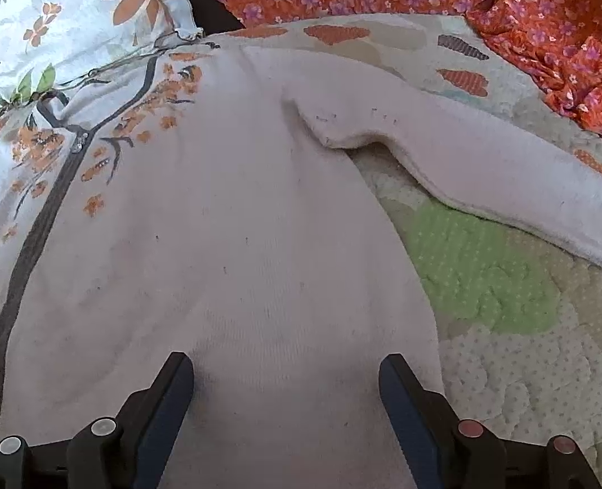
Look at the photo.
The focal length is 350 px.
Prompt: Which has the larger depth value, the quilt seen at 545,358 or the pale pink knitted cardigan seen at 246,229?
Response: the pale pink knitted cardigan

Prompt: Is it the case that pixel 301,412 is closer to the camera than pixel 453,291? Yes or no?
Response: yes

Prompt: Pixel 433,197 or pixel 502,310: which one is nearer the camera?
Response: pixel 502,310

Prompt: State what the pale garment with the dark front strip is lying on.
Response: The garment is lying on a patterned quilted cover.

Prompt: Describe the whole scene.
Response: A pale pinkish long-sleeved garment with orange flower decoration and a dark front strip is spread out on a patterned quilted cover. Bright red floral fabric lies at the top right, and a white fabric with a leaf and flower print is at the top left. Dark gripper fingers reach in from the bottom edge.

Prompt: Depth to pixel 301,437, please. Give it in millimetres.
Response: 108 mm

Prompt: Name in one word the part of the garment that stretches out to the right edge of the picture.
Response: Sleeve

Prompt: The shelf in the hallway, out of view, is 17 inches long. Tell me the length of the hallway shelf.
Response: 17 inches

